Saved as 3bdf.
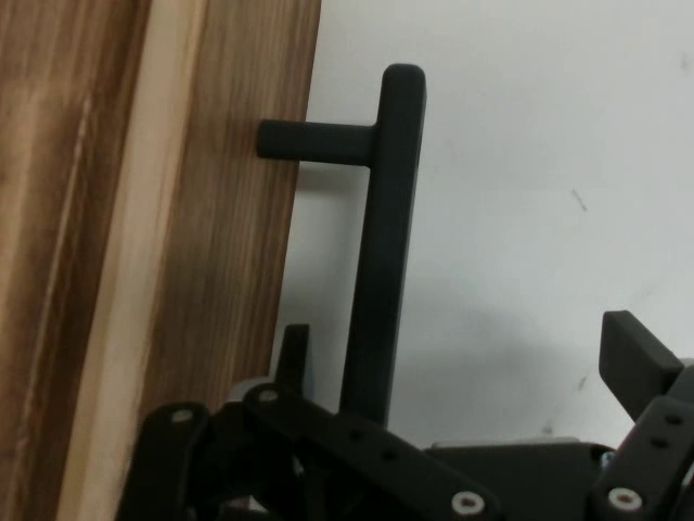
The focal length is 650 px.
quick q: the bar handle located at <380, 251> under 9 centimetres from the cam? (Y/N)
N.

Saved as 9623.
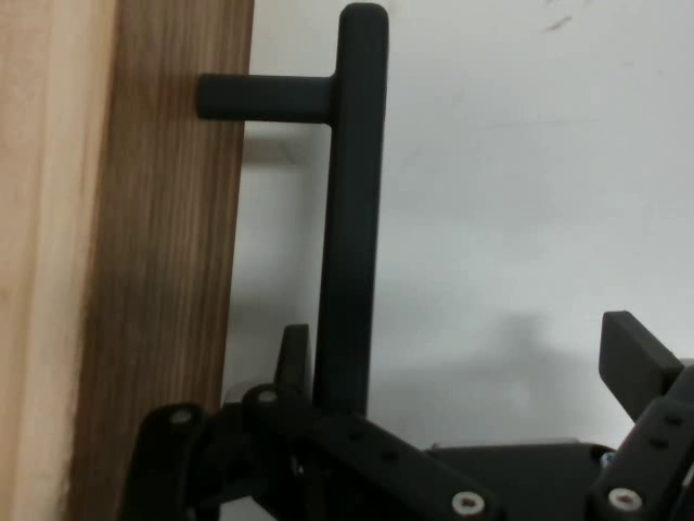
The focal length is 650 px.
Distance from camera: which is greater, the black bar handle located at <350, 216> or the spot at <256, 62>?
The spot at <256, 62>.

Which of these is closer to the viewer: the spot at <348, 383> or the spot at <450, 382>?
The spot at <348, 383>.

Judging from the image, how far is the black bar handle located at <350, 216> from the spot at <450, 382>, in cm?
8.8 centimetres.

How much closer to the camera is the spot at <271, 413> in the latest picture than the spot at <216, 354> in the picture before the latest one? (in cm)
8.0 centimetres.

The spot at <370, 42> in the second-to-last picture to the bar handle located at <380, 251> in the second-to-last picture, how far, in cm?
12.2 centimetres.

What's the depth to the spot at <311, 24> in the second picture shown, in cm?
25.8 centimetres.

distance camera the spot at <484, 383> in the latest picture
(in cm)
23.0 centimetres.

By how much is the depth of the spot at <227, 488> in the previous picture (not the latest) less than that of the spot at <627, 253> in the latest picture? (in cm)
10.3 centimetres.

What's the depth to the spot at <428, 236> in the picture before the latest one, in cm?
26.6 centimetres.

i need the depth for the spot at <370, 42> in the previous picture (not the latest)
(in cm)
28.5 centimetres.

